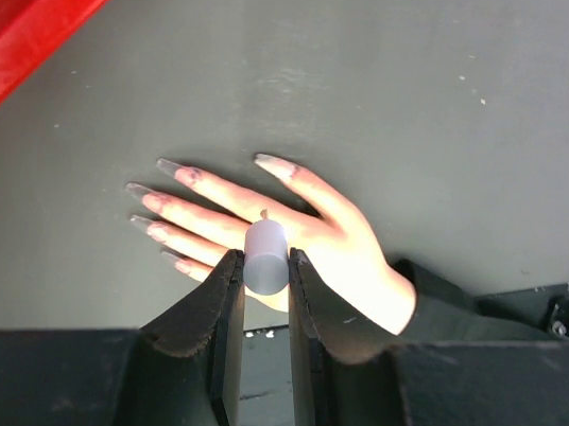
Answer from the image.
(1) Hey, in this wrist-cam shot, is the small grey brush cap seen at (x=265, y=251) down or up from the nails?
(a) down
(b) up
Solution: a
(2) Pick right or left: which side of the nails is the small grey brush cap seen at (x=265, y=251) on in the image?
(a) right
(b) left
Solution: a
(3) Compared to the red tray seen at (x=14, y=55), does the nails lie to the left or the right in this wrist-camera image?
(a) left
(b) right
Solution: b
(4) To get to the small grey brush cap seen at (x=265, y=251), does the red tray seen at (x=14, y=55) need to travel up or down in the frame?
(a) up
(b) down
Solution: b
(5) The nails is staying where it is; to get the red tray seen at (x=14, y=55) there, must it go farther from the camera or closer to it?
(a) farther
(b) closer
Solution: a
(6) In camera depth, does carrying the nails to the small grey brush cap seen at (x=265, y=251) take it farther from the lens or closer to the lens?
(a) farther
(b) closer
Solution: b
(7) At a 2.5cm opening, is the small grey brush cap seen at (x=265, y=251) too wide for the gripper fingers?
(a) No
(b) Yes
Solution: a
